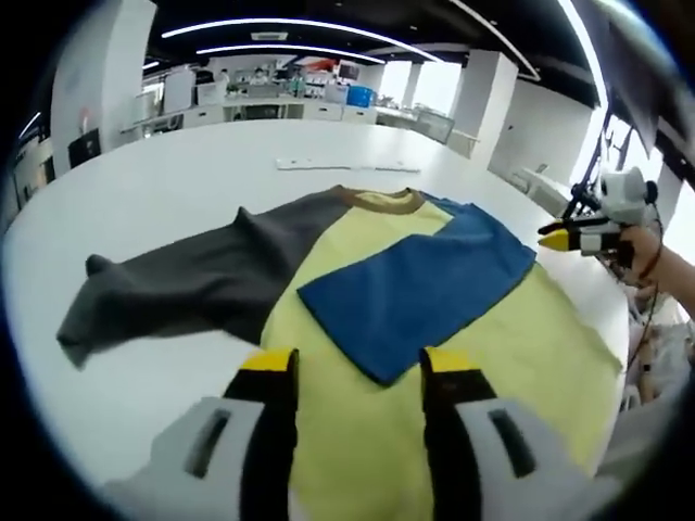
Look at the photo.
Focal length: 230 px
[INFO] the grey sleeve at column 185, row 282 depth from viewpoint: 13.2 cm.
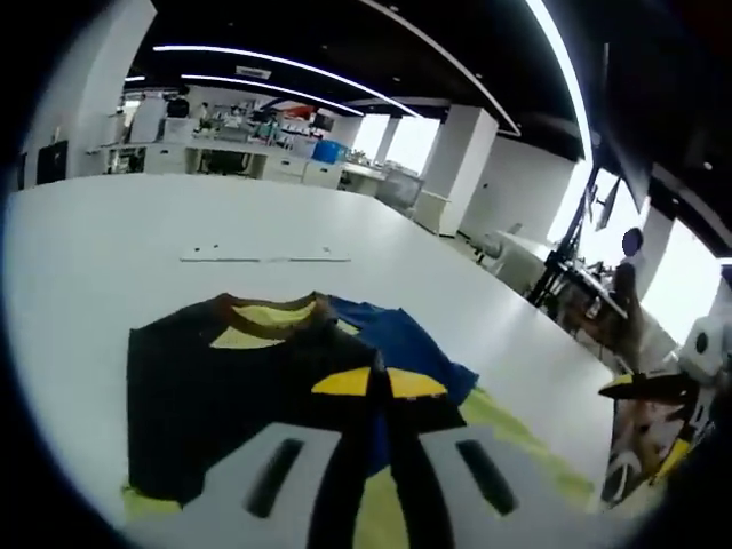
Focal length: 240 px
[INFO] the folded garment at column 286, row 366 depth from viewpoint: 19.0 cm.
